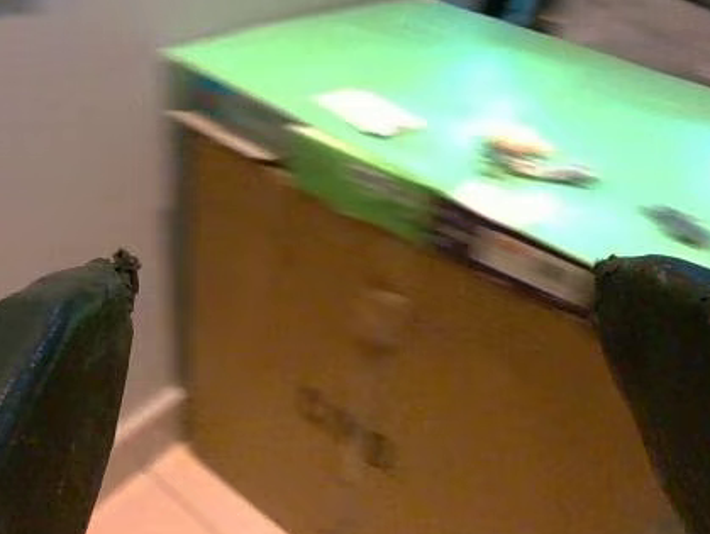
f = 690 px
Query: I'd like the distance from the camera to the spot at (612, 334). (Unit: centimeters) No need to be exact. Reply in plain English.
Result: The spot at (612, 334) lies at roughly 10 cm from the camera.
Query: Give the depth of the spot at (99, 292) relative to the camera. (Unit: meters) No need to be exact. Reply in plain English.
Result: The distance from the camera to the spot at (99, 292) is 0.08 m.
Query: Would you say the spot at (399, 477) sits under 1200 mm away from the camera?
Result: yes
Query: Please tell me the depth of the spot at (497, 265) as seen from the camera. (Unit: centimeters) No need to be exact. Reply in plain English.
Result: Along the camera's viewing axis, the spot at (497, 265) is 50 cm out.
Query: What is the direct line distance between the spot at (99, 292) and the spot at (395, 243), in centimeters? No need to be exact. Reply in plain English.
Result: The distance separating the spot at (99, 292) and the spot at (395, 243) is roughly 47 cm.
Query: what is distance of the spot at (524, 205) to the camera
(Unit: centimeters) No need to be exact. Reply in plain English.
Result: The distance between the lens and the spot at (524, 205) is 50 cm.
